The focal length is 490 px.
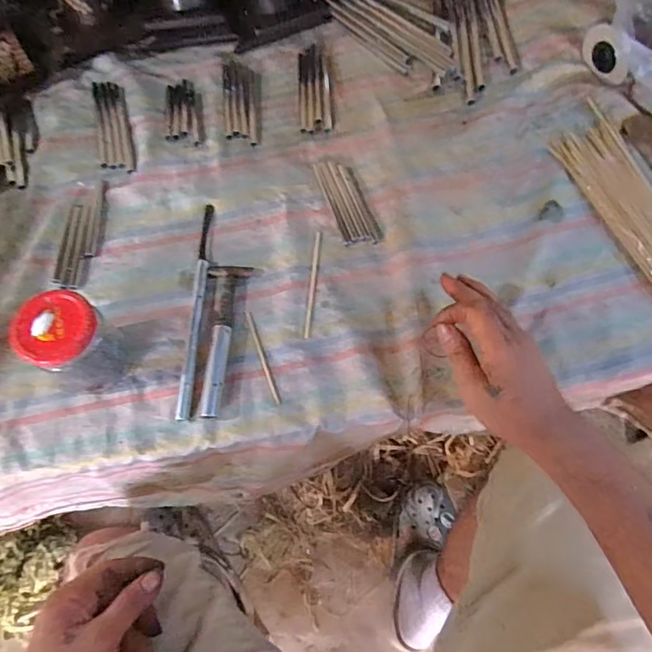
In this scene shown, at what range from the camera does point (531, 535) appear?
0.473 m

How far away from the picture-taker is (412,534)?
84.8cm

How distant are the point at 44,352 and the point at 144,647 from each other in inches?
9.95

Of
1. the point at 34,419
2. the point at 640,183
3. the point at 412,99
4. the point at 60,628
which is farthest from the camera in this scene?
the point at 412,99

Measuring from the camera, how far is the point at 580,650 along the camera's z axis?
0.417 meters

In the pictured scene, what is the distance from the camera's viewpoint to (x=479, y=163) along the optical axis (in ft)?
1.817

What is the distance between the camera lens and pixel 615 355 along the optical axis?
18.81 inches

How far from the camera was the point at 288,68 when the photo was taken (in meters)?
0.625

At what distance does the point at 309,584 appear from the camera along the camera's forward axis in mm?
891

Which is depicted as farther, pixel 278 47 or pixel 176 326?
pixel 278 47

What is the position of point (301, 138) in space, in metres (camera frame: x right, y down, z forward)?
(-0.029, -0.220, 0.579)

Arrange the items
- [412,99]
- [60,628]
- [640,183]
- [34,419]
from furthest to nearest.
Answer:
[412,99] → [640,183] → [34,419] → [60,628]

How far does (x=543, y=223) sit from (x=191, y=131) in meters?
0.416

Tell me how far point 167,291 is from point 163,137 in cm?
19.8

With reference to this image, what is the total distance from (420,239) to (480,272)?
0.230 ft

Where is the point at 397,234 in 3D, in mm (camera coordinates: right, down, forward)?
(76, -98, 528)

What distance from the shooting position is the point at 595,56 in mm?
587

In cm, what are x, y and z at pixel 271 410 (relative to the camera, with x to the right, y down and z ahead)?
(-5.1, 7.9, 46.4)

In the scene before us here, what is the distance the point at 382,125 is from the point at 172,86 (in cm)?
26.8

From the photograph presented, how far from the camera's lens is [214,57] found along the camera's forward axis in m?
0.642

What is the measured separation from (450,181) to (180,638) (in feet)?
1.690

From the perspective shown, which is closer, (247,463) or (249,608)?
(247,463)
